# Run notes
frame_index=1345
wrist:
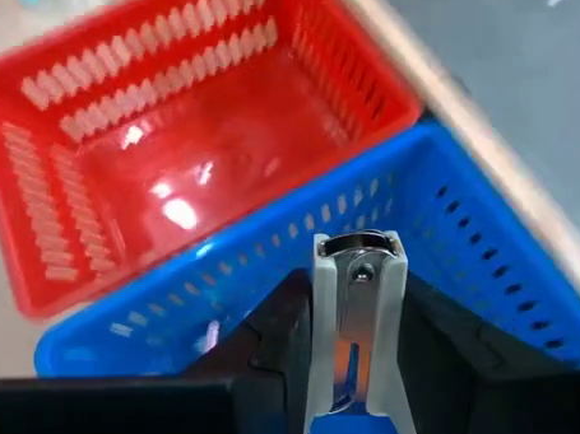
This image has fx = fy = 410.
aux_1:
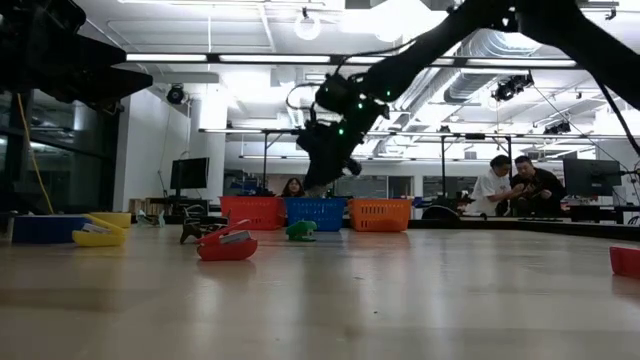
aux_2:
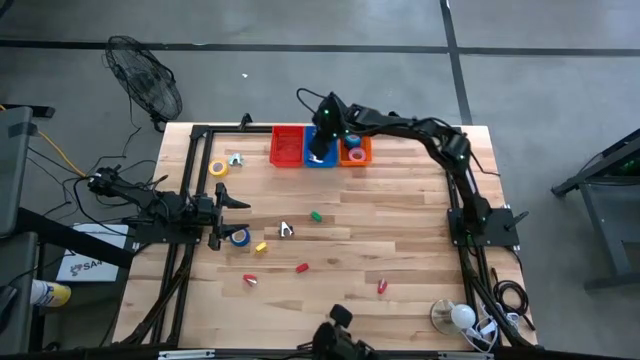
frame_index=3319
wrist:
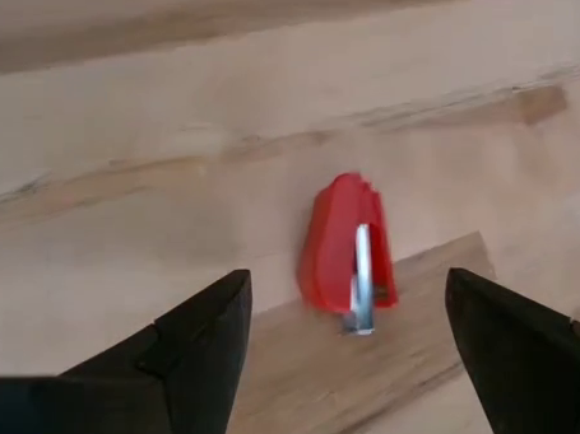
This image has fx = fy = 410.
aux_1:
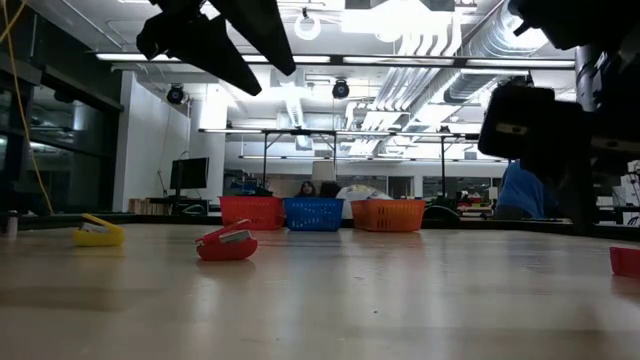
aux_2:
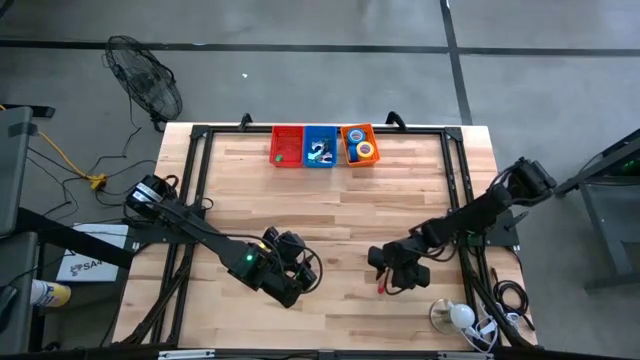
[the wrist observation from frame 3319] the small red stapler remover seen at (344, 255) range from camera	0.12 meters.
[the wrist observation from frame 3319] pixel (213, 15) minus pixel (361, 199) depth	0.03 meters.
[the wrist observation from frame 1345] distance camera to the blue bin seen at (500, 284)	0.14 meters.
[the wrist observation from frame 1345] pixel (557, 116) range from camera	0.98 meters.
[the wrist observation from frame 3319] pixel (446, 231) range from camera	0.14 meters.
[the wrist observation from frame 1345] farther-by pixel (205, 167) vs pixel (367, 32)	0.05 meters.
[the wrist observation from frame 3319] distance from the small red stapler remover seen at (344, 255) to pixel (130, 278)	0.06 meters.
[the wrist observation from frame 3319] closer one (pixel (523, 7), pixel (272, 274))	Pixel (272, 274).
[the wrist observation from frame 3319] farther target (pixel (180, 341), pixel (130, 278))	Pixel (130, 278).
